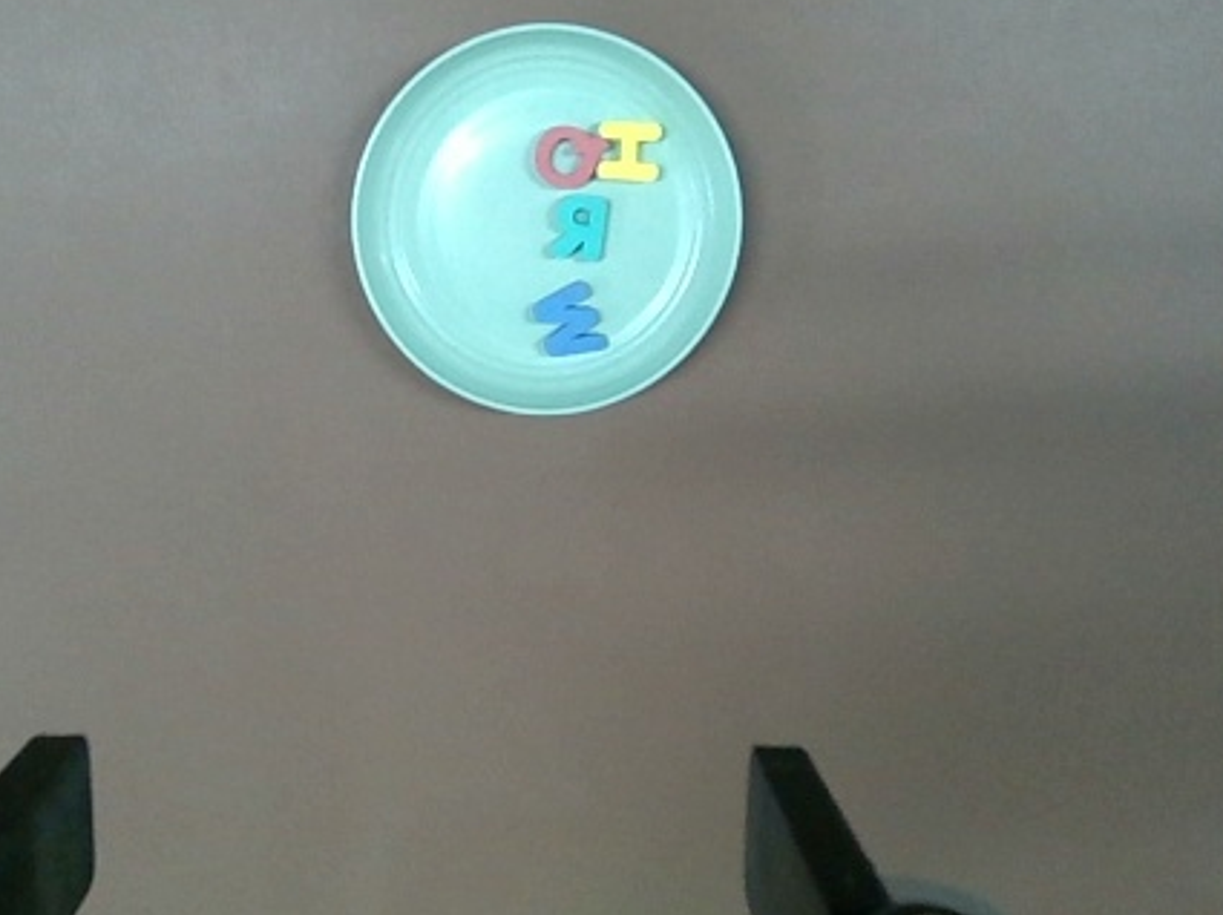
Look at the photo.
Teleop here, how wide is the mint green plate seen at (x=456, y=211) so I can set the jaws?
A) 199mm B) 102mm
A
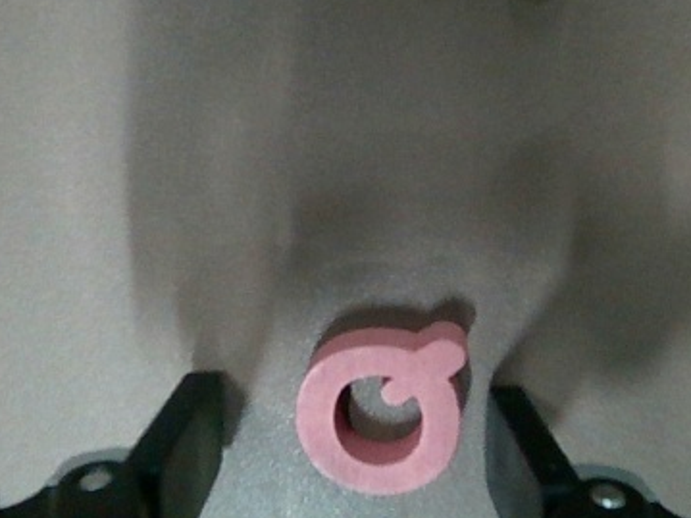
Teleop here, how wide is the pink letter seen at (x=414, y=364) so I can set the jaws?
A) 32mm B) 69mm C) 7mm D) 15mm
A
